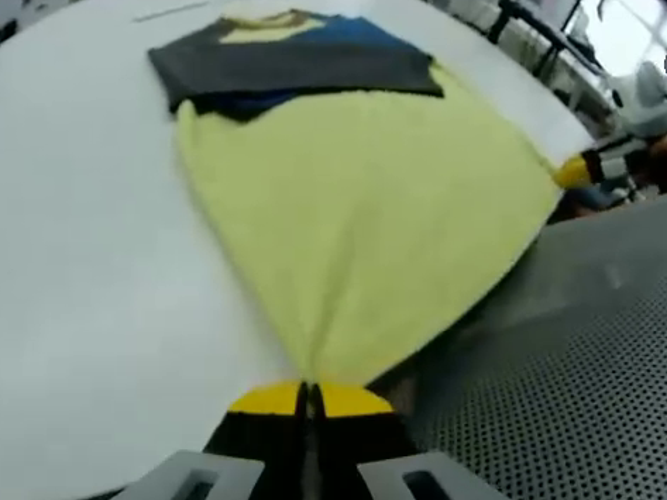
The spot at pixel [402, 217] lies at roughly 19 cm from the camera.
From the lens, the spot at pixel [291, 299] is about 14 cm away.
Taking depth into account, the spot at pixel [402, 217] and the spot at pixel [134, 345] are 17 cm apart.
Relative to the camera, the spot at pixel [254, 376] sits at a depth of 13 cm.
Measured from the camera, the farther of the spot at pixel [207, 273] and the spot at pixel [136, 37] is the spot at pixel [136, 37].
